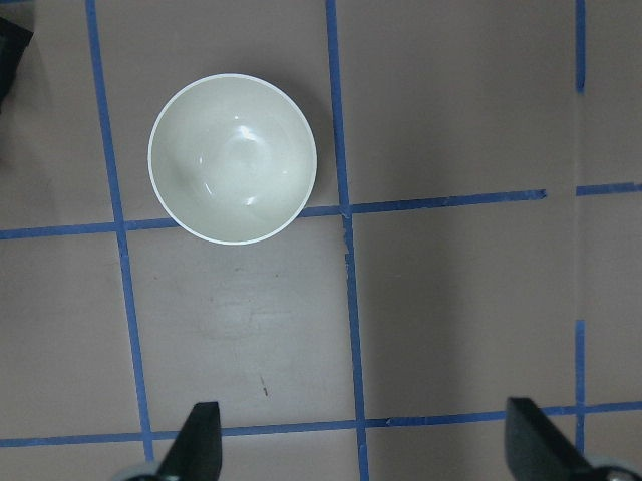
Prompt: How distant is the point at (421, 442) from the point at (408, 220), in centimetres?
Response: 25.0 cm

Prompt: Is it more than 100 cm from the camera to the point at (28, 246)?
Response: no

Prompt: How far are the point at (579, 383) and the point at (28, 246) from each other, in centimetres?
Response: 61.6 cm

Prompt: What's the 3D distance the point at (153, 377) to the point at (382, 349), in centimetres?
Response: 25.6 cm

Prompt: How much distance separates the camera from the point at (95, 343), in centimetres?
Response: 51.4 cm

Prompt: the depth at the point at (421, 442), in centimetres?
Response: 52.1 cm

